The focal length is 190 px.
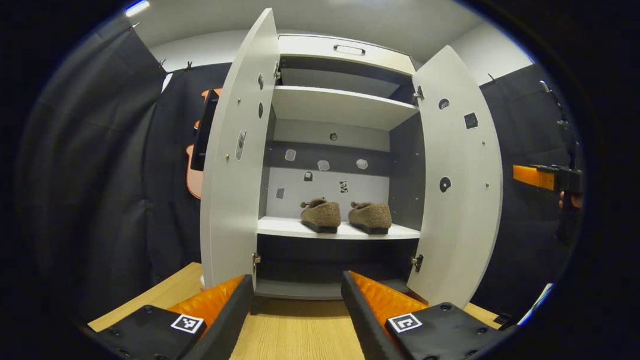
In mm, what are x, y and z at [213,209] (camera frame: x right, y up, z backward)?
(-130, -40, -203)

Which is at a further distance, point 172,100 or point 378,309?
point 172,100

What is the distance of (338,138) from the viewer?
2.614 feet

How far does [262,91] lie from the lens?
382 millimetres

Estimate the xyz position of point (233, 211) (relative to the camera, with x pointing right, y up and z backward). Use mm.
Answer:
(-138, -57, -277)

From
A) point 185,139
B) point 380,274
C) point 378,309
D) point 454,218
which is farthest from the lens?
point 185,139

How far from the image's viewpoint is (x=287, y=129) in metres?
0.77

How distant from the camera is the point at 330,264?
29.33 inches

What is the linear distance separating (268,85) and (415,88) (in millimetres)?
492

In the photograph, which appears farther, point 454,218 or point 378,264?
point 378,264

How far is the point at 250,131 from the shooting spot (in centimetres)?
33.8

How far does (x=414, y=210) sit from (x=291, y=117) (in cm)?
61.6

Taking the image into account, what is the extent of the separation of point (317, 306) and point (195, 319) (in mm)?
694

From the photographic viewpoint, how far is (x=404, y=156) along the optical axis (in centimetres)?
68.0

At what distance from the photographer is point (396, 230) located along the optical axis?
0.55 metres

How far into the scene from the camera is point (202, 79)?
90.1 centimetres

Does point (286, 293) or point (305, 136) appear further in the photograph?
point (305, 136)

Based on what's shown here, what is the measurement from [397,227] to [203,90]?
131.7 centimetres

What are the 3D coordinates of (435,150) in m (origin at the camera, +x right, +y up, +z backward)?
(0.334, 0.100, -0.473)

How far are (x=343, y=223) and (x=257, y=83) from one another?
0.56 metres

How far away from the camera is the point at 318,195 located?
2.589ft

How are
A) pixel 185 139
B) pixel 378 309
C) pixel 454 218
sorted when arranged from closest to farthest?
pixel 378 309 < pixel 454 218 < pixel 185 139

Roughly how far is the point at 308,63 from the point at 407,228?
73.4cm
